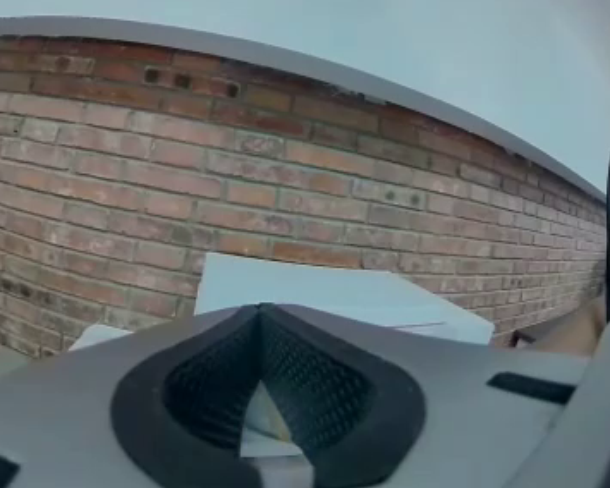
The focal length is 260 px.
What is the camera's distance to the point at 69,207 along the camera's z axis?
0.45m

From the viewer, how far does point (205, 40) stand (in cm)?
37.3

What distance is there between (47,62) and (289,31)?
2.011ft

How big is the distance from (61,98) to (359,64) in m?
0.70

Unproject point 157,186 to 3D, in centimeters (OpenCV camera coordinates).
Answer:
(-32.5, -11.8, 50.2)

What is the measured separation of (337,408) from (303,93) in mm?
632

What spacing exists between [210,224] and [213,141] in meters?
0.19

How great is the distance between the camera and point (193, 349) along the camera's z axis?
79 millimetres

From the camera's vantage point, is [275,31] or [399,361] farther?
[275,31]

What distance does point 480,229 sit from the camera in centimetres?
84.5

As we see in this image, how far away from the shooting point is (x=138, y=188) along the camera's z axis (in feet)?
1.61

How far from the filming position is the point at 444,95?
53.4cm

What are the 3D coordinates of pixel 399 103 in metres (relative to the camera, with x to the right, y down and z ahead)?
(0.256, -0.343, 0.598)

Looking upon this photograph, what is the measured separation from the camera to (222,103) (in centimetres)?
50.6

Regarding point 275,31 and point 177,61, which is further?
point 177,61

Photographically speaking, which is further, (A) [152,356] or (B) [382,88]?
(B) [382,88]

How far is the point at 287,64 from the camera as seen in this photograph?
0.46m
